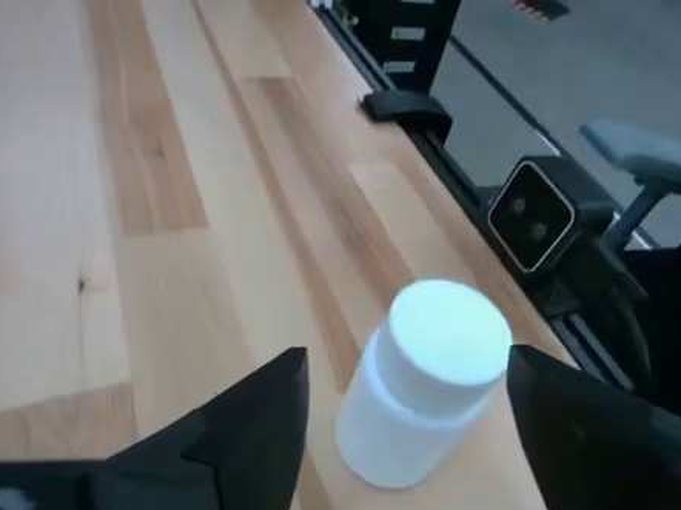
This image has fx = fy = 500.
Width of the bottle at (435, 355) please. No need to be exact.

4 cm

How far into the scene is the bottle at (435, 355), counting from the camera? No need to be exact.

13 cm

